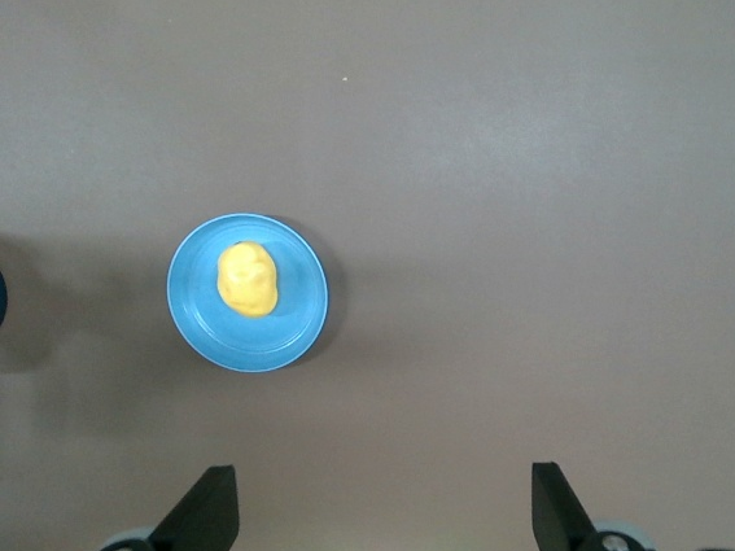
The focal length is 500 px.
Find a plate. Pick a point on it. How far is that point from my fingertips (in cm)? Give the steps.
Where the fingertips would meet: at (384, 472), depth ~ 16.4 cm
Plate: at (243, 345), depth ~ 63.1 cm
Forward = object depth - fingertip depth = 63.1 - 16.4 = 46.7 cm
Right of the fingertips ~ -20.9 cm
Down from the fingertips ~ 1.0 cm
Distance = sqrt(forward**2 + right**2 + down**2) = sqrt(46.7**2 + (-20.9)**2 + 1.0**2) = 51.2 cm
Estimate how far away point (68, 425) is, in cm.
66.4
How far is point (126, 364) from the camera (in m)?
0.648
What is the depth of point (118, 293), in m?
0.632
